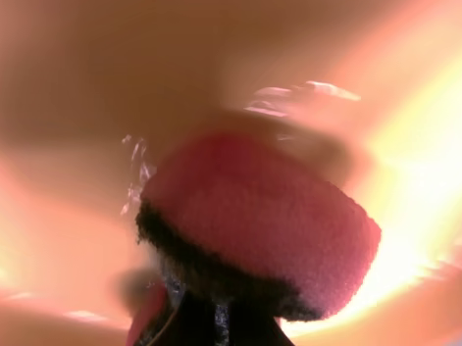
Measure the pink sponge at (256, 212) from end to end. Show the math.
Physical size ≈ 5.6 cm
Endpoints: (171, 155), (361, 283)
Apparent size = sqrt((361 - 171)^2 + (283 - 155)^2) = 229 px
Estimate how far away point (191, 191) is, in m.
0.069
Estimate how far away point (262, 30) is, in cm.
6.0
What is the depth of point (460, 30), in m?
0.061
